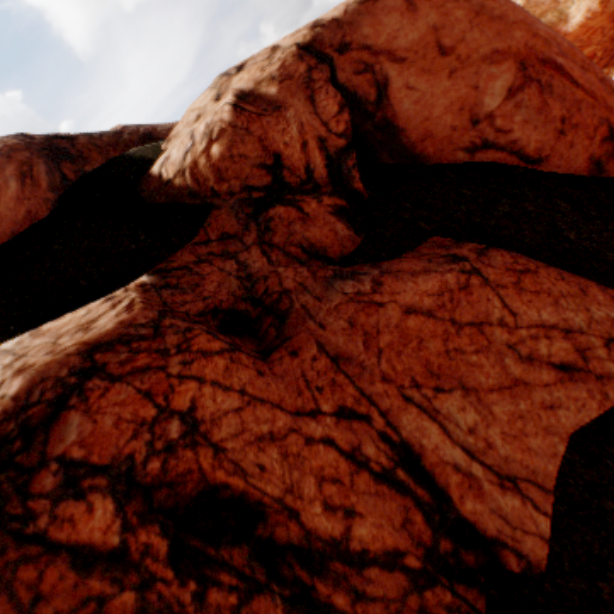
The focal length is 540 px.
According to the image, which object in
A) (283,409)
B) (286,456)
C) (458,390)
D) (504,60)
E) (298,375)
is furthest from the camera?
(504,60)

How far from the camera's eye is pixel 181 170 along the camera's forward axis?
20.5 feet

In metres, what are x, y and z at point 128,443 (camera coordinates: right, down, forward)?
(-1.06, 0.79, 3.23)

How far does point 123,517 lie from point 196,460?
562mm

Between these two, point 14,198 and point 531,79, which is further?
point 531,79

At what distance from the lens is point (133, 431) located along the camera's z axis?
3.30 m

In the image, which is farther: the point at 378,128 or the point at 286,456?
the point at 378,128

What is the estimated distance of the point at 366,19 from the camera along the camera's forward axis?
724cm

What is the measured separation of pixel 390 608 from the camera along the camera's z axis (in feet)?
11.7

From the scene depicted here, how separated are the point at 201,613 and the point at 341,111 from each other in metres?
5.40

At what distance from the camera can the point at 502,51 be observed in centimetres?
725

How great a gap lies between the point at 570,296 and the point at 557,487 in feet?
5.85

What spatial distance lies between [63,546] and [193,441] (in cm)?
91

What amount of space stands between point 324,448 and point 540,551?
1634 millimetres

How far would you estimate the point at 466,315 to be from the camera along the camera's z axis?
517 centimetres

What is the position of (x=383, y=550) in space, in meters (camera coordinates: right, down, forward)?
(0.42, 1.46, 3.76)

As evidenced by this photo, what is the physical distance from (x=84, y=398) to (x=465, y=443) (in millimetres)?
2867

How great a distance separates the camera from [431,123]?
7018mm

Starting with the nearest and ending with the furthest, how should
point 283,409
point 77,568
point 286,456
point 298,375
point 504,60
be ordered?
point 77,568
point 286,456
point 283,409
point 298,375
point 504,60

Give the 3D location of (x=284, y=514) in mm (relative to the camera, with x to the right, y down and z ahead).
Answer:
(-167, 1216, 3533)

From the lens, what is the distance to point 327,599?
3320 mm

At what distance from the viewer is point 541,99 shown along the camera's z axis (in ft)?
23.8

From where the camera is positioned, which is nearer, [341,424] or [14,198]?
[341,424]
